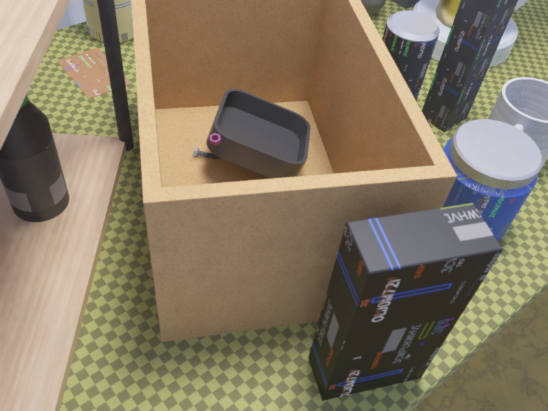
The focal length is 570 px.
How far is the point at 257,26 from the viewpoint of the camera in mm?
590

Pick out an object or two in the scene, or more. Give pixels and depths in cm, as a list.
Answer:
- card (89, 72): 68.3 cm
- box (397, 296): 33.9 cm
- bolt (205, 154): 59.5 cm
- tray (259, 133): 60.4 cm

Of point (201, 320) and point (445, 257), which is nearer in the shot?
point (445, 257)

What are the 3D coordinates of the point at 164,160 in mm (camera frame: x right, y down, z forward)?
(-114, -47, 593)

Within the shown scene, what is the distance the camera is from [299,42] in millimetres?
615

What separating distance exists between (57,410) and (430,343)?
0.896 feet

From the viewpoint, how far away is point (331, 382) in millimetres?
416

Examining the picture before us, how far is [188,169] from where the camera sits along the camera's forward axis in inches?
23.11

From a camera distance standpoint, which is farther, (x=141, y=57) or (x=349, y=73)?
(x=349, y=73)

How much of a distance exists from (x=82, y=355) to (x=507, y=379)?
1287 millimetres

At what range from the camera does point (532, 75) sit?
0.759m

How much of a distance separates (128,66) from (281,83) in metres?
0.195

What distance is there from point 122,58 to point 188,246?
0.416 meters

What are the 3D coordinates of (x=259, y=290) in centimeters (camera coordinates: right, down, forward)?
(-1.1, 6.4, 43.0)

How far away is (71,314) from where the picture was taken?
1.501ft

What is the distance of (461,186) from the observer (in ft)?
1.657

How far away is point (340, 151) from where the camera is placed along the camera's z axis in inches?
22.46

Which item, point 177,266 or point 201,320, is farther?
point 201,320
